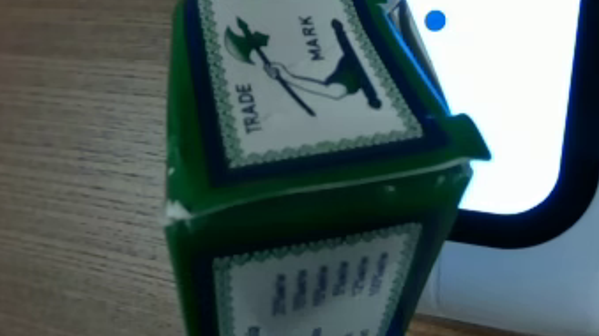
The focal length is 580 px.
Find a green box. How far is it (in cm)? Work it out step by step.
Position in the image: (322, 149)
Endpoints: (166, 212), (454, 212)
Apparent span = 454 - 166 = 288 px
Physical span ≈ 2.6 cm
Distance = focal length · physical span / apparent span = 580 · 2.6 / 288 = 5.2 cm
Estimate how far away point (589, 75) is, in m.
0.100
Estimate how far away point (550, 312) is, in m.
0.109
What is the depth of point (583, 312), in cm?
10.7
